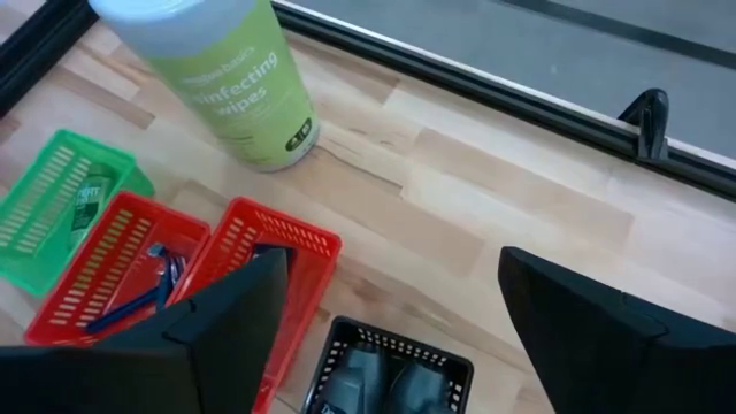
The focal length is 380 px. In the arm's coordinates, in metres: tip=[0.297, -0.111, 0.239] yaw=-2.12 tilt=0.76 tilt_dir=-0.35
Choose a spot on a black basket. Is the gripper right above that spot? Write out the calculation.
Black basket: at (351, 332)
Going straight down, the gripper lands at: (427, 328)
Error right in the picture ~ -0.060 m
Error up in the picture ~ -0.007 m
Picture right, in the arm's axes = (cos(yaw), sin(yaw)) = (cos(-2.12), sin(-2.12)) = (-0.522, -0.853)
Picture up, in the arm's axes = (-sin(yaw), cos(yaw)) = (0.853, -0.522)
Move = error right * picture right + error up * picture up = -0.060 * (-0.522, -0.853) + (-0.007) * (0.853, -0.522) = (0.025, 0.055) m
Target = tip + move = (0.297, -0.111) + (0.025, 0.055) = (0.322, -0.056) m
Length of the move = sqrt(0.025**2 + 0.055**2) = 0.060 m
Lined up (within 0.02 m)? 0.060 >= 0.02, so no
